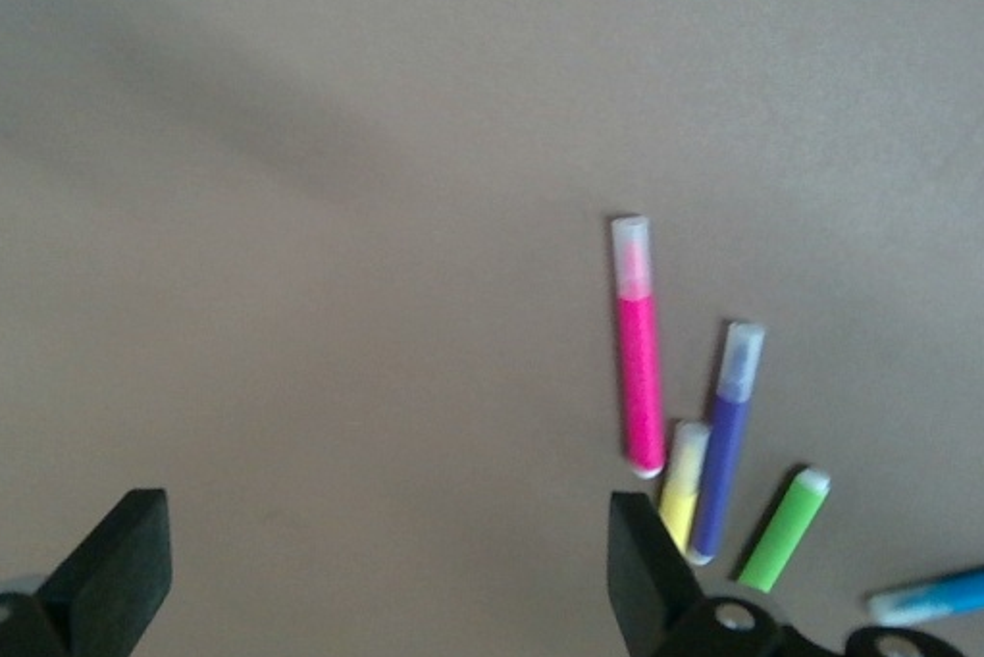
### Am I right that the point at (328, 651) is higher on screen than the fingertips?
No.

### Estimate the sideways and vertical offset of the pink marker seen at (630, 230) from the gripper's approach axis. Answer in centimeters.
Move the gripper 9.5 cm to the right and 5.9 cm up.

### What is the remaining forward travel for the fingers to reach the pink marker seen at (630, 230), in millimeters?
Roughly 170 mm ahead of the tips.

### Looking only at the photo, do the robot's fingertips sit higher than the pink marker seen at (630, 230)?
No.

